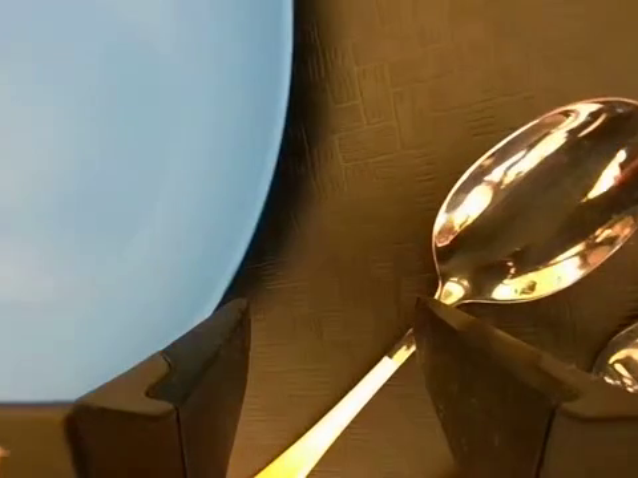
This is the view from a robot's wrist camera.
Q: Which way should the camera pan to bring the spoon seen at x=545, y=206 to the centre of the view, left or right?
A) right
B) left
A: A
Q: Suppose two copies of the spoon seen at x=545, y=206 slid sideways at the same speed in opposite directions. Which way, right or left, is the one that exits the photo first going?
A) right
B) left
A: A
